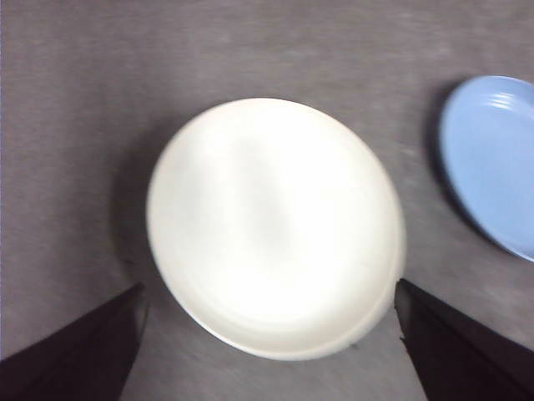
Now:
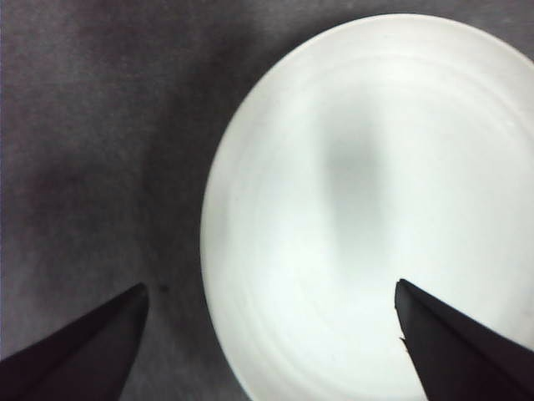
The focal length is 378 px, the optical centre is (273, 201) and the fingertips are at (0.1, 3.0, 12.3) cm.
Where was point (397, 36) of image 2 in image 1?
[270, 109]
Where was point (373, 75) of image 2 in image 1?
[259, 128]
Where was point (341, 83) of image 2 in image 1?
[240, 131]
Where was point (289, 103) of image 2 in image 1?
[207, 142]
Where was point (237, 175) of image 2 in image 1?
[171, 188]
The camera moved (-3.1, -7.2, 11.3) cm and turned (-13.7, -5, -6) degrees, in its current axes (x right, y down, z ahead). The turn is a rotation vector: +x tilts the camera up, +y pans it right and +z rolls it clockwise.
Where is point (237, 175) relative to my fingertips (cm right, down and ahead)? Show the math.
In image 1: (171, 188)
Lens distortion: small
With the camera's turn undone = (171, 188) rotated by (13.7, 5, 6) degrees = (209, 87)
Shift in y = 87 − 175 = -88 px
Pixels from centre = 87 − 201 = -114 px
Depth = (focal length × move down − pixels from centre × move ahead) / shift = (378 × (-7.2) − (-114) × 11.3) / (-88) = (-2721.6 − (-1288.2)) / (-88) = -1433.4 / (-88) = 16.3 cm
Right of the camera = (x − centre x) × depth / focal length = (237 − 273) × 16.3 / 378 = -1.6 cm
Down from the camera = (y − centre y) × depth / focal length = (175 − 201) × 16.3 / 378 = -1.1 cm
From the fingertips = (right, down, depth) − fingertips = (-1.6, -1.1, 16.3) − (0.1, 3.0, 12.3) = (-1.7, -4.1, 4.0) cm
If I closed now, would that point be between the fingertips? no
